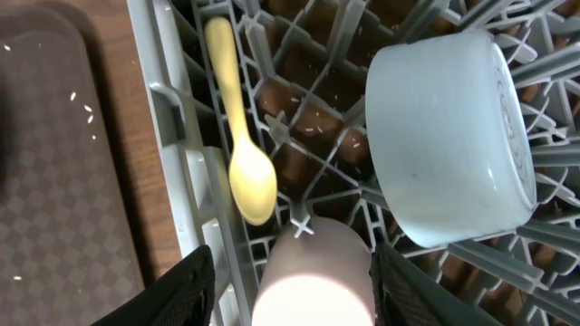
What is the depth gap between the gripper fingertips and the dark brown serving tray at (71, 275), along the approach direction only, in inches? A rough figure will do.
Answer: 4 inches.
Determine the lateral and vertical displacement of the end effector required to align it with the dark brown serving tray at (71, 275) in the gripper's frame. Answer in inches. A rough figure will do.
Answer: Left 7 inches, down 4 inches.
